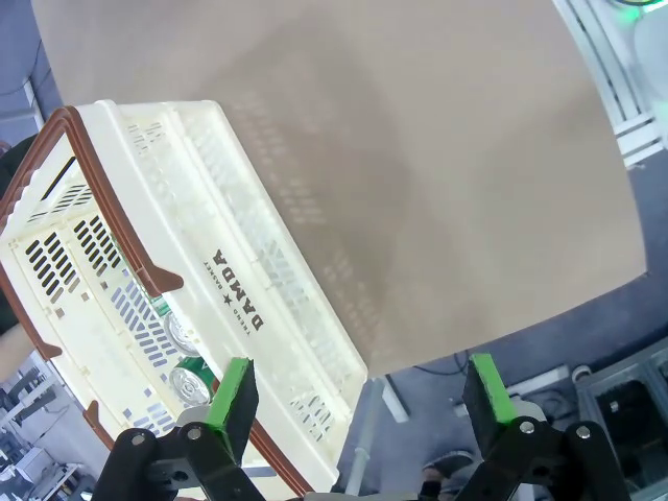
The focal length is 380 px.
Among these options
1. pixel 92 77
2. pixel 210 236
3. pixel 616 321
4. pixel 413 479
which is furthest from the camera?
pixel 413 479

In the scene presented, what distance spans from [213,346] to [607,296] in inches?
56.82

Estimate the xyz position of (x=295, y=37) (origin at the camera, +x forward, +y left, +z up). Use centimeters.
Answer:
(33.6, 3.7, 22.1)

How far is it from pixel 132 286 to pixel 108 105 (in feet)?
0.99

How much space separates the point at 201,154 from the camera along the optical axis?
0.32 m

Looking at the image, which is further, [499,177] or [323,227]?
[323,227]

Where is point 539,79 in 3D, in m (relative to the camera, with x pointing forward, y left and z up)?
(0.292, -0.194, 0.167)

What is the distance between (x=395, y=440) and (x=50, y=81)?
101.74 inches

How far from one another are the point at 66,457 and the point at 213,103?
15.306 feet

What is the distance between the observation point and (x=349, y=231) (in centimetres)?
39.6

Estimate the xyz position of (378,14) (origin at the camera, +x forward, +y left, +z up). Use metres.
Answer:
(0.309, -0.043, 0.232)

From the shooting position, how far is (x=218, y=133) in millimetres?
363

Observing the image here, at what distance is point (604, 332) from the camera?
3.922 ft

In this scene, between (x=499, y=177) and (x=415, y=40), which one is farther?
(x=499, y=177)

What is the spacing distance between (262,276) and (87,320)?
0.25m

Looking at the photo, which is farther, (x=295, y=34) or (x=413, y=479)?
(x=413, y=479)

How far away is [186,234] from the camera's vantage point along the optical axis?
0.900 ft

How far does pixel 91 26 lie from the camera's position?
1.256ft

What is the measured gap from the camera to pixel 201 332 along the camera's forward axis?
24.6 cm

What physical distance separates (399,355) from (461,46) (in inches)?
13.46

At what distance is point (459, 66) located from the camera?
309 millimetres

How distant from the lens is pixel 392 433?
1.62m

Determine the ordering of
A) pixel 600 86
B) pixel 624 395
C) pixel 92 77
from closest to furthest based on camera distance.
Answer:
pixel 600 86 < pixel 92 77 < pixel 624 395
